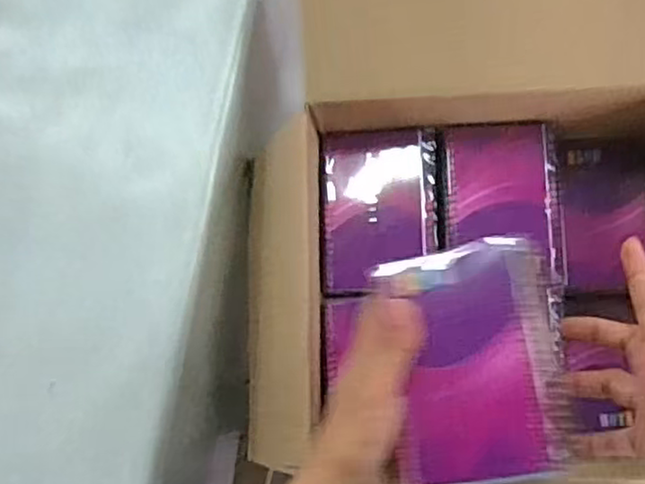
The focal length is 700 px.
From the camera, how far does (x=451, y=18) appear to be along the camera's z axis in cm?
53.6

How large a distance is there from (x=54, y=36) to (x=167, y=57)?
10.5 centimetres

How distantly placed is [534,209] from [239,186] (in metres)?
0.262

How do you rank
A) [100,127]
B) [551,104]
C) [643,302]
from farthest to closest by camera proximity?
[100,127]
[551,104]
[643,302]

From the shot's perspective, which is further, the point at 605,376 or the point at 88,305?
the point at 88,305

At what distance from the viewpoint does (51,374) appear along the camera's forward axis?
22.45 inches

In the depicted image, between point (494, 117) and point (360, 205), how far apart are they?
0.130m

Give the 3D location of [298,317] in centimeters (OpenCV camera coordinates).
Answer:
(-1.7, 5.8, 52.2)

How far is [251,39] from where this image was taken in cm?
62.5

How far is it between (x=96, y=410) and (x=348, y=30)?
35.3 centimetres

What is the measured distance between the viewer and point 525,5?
1.733 feet

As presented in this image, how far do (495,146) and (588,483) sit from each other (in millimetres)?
277

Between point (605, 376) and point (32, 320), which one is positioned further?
point (32, 320)

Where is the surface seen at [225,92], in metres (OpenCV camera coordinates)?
(-0.080, -0.125, 0.611)

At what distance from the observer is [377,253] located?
0.573 meters

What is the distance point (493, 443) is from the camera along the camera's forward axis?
365mm

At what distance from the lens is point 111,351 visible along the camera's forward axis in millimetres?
566

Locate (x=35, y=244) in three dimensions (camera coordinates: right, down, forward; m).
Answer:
(-0.233, 0.005, 0.593)

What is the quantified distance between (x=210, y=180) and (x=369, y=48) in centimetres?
16.9

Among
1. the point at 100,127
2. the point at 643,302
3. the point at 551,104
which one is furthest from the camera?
the point at 100,127

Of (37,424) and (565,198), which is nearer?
(37,424)

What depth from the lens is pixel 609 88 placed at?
539mm

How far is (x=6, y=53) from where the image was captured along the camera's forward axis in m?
0.647
